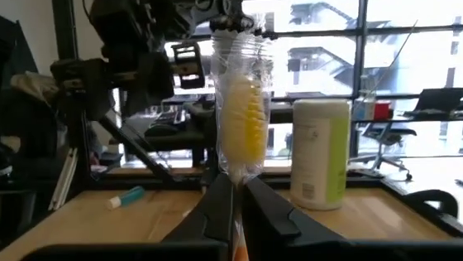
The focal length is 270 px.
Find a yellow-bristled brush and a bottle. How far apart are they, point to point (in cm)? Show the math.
Yellow-bristled brush: at (244, 124), depth ~ 10.8 cm
Bottle: at (321, 116), depth ~ 49.8 cm
Difference across the image ~ 19.0 cm
Depth difference = 49.8 - 10.8 = 39.0 cm
Total distance = sqrt(difference across the image**2 + depth difference**2) = sqrt(19.0**2 + 39.0**2) = 43.4 cm
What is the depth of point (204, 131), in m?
1.02
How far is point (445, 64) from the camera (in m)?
3.29
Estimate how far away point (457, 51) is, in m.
3.26
